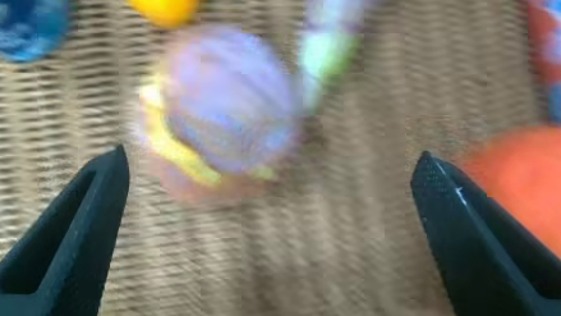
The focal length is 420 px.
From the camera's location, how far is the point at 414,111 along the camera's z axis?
23.8cm

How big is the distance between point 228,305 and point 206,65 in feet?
0.387

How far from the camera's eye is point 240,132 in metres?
0.164

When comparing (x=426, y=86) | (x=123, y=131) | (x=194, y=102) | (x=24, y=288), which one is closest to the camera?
(x=24, y=288)

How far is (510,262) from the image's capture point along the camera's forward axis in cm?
8.8

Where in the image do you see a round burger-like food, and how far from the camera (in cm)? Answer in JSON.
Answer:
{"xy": [216, 111], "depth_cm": 15.9}

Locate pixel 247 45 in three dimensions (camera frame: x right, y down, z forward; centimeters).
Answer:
(-1.4, -4.4, 16.6)

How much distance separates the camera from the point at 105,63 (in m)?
0.212

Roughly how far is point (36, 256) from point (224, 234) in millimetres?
123

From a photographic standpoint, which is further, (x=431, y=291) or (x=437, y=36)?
(x=437, y=36)

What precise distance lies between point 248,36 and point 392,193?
11.5 cm

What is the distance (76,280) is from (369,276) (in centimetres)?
16.3

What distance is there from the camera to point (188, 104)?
6.23 inches

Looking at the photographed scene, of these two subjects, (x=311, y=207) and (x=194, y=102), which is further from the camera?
(x=311, y=207)

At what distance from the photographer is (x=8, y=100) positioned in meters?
0.200

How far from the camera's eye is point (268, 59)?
170 mm

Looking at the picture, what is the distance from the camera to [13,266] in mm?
85

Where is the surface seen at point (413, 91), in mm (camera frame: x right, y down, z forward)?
(72, -36, 240)
